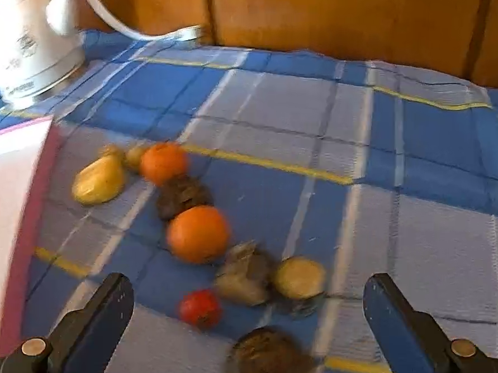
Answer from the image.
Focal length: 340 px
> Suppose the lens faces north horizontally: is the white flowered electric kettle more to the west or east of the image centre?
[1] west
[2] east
[1]
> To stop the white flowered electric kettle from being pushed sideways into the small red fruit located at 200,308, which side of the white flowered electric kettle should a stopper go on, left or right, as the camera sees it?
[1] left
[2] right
[2]
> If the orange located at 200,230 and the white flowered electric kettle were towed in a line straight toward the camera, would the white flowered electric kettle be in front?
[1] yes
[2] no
[2]
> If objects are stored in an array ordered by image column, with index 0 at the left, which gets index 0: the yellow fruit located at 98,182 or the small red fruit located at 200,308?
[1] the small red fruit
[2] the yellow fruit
[2]
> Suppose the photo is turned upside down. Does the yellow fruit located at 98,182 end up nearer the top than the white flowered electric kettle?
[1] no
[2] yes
[2]
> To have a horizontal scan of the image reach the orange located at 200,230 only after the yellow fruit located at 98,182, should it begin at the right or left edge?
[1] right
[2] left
[2]
